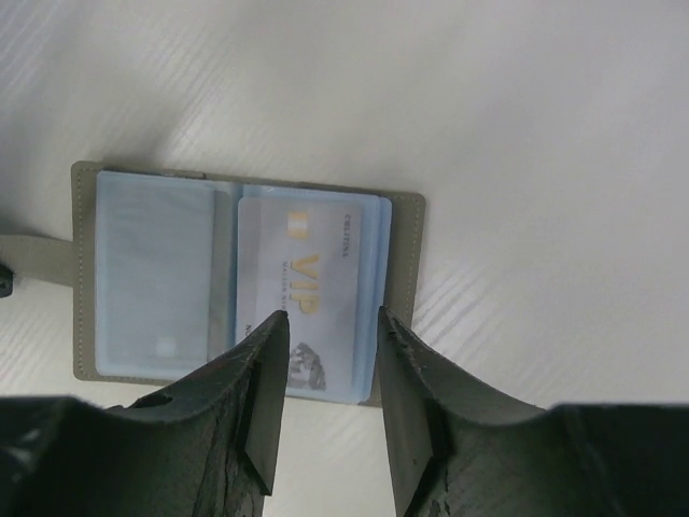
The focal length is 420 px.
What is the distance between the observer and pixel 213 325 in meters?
0.197

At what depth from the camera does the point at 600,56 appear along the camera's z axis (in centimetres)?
18.0

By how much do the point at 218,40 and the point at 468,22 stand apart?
0.111 metres

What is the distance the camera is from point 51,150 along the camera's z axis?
0.654ft

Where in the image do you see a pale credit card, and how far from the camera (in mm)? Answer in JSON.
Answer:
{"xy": [307, 280], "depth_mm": 188}

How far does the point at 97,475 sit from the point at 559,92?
20.9 cm

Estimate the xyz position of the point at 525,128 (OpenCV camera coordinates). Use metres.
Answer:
(0.081, -0.059, 0.186)

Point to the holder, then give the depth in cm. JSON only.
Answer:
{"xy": [408, 248], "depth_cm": 19.4}

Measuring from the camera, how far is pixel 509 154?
188 mm

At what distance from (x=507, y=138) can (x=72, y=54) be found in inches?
7.97

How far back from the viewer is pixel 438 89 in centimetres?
18.6

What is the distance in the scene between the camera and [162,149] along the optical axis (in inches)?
7.72

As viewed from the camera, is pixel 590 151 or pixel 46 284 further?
pixel 46 284

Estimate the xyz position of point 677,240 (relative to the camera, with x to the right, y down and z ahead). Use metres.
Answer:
(0.151, -0.010, 0.189)

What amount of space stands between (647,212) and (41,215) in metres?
0.286

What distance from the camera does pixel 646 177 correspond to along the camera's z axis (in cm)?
18.6

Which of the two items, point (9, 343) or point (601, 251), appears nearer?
point (601, 251)

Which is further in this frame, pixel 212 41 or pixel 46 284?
pixel 46 284

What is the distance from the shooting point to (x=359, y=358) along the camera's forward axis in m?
0.189
